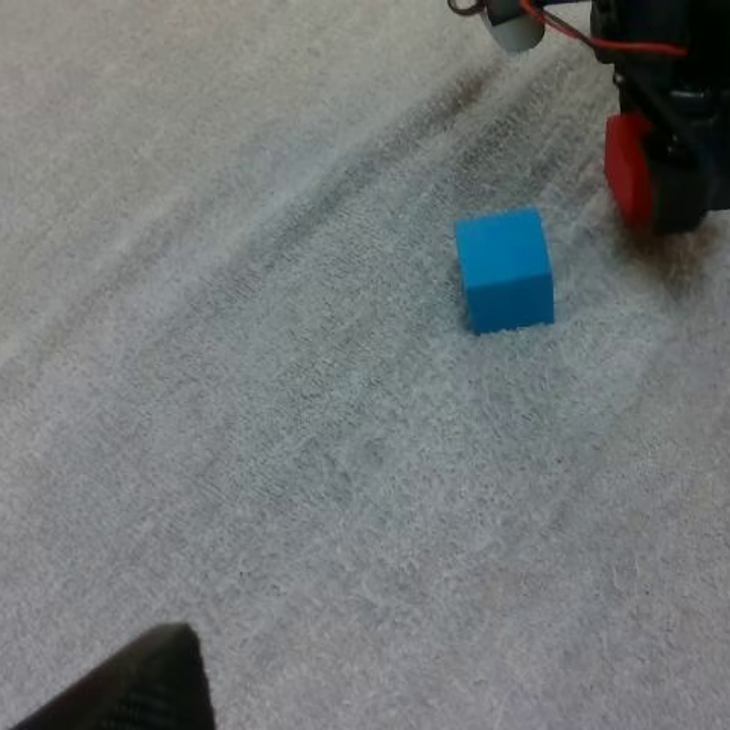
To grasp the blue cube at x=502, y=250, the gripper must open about 4 centimeters.
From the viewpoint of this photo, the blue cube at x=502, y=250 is 39 centimeters away.
